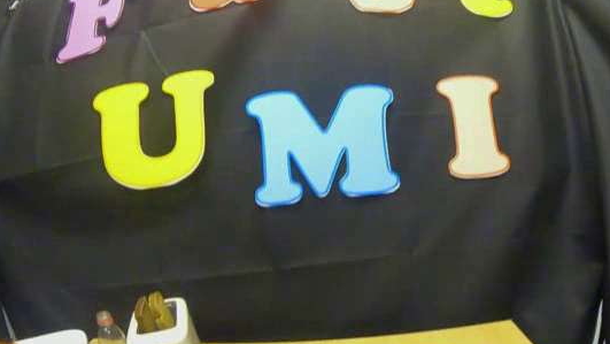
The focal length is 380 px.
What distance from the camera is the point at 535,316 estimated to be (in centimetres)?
78.4

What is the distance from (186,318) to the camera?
62.9cm

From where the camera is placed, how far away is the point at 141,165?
0.825 metres

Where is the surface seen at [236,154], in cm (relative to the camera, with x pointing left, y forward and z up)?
(15.9, 84.4, 4.8)

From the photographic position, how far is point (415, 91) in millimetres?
849

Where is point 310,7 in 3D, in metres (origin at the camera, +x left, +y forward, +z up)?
(0.004, 0.857, 0.479)

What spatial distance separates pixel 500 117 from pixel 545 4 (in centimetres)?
51.6

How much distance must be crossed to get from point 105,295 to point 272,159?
0.600m

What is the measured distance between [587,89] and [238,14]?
92.5 cm

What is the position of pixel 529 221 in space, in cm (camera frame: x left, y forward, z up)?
(-57.4, 82.1, -12.4)

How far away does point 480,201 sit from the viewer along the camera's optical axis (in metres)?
0.840

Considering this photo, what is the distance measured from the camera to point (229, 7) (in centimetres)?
85.1

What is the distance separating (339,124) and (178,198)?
16.47 inches

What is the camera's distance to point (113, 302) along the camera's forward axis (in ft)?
2.736

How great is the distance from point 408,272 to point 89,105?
94.7 cm

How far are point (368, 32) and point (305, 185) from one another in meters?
0.457

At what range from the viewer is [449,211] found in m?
0.841

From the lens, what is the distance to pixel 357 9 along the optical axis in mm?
860
